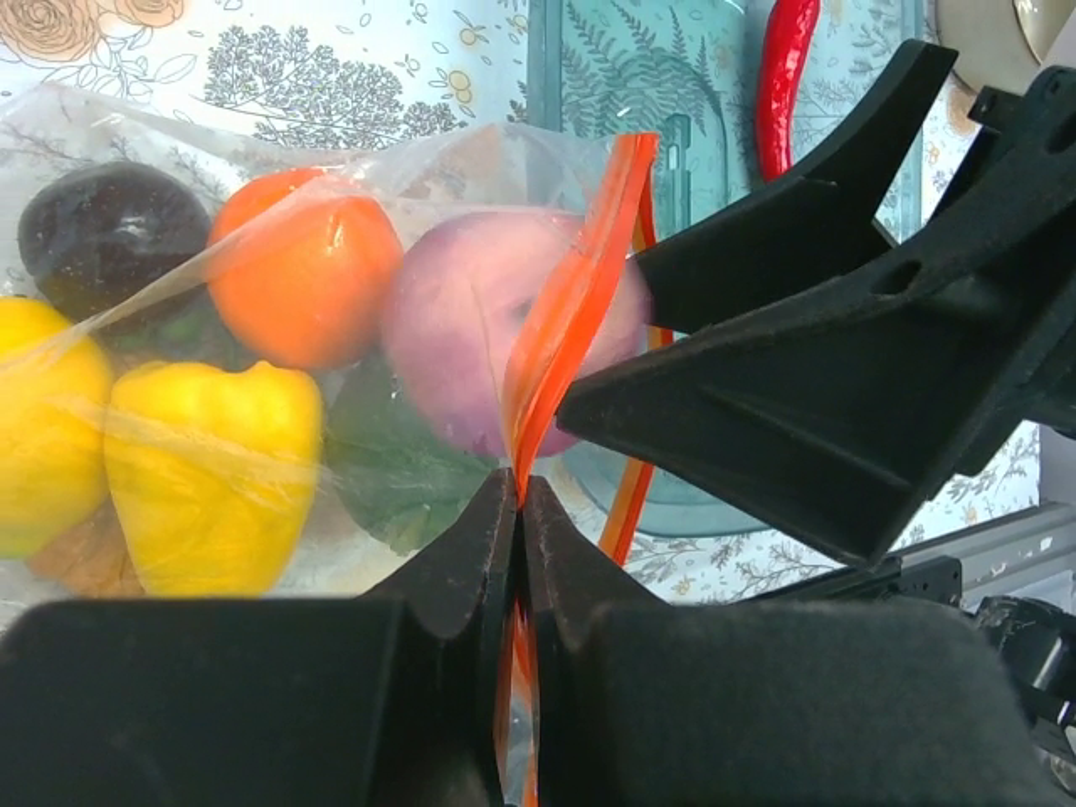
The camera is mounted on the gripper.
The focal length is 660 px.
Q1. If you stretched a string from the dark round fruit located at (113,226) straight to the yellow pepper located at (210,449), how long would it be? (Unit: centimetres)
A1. 10 centimetres.

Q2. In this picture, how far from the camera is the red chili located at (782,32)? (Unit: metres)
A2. 0.40 metres.

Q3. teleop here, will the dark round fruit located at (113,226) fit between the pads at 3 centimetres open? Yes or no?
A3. No.

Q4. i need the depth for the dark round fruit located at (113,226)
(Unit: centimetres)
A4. 24 centimetres.

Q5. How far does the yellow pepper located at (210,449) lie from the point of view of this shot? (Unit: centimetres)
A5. 22 centimetres.

